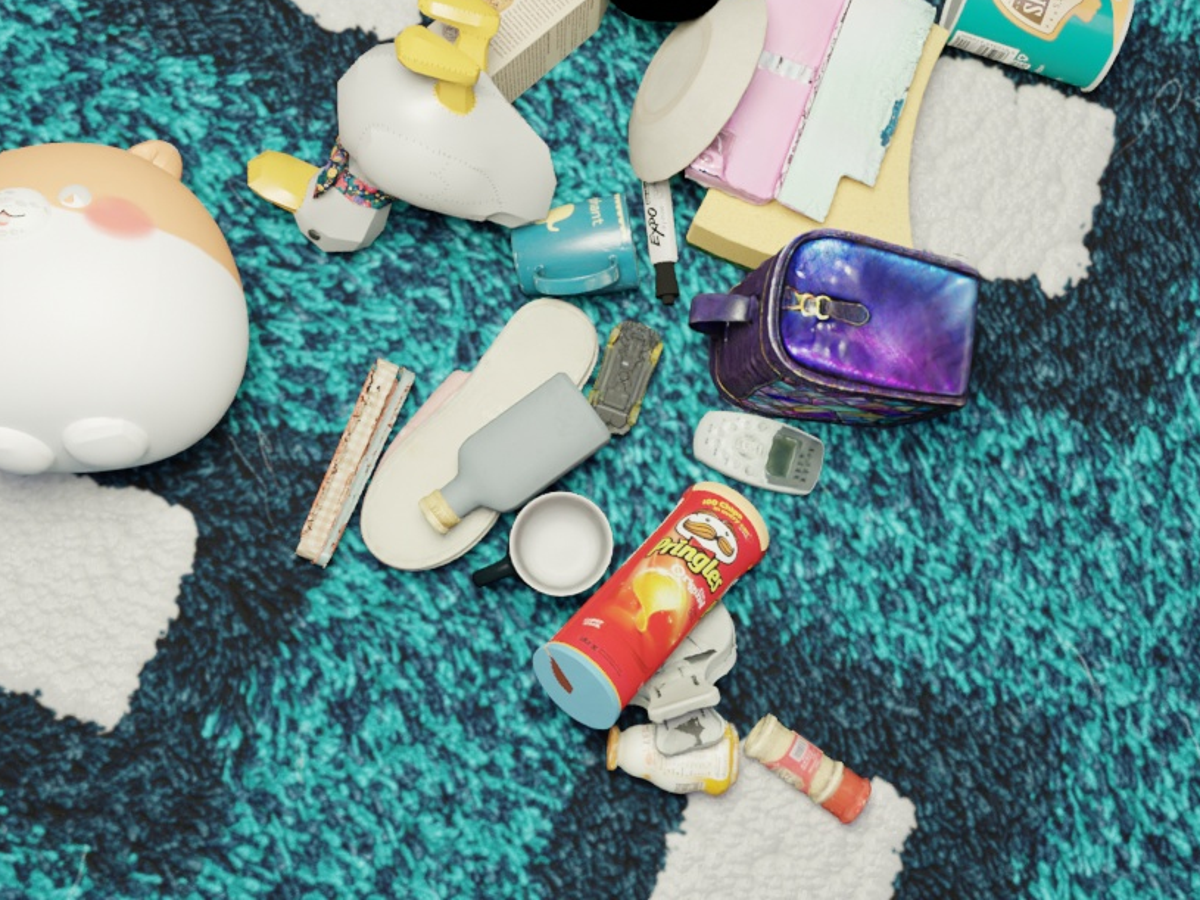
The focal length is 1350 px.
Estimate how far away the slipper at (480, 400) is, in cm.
116.5
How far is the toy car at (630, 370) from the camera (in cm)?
119.2
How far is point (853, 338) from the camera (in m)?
1.060
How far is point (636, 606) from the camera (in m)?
1.049
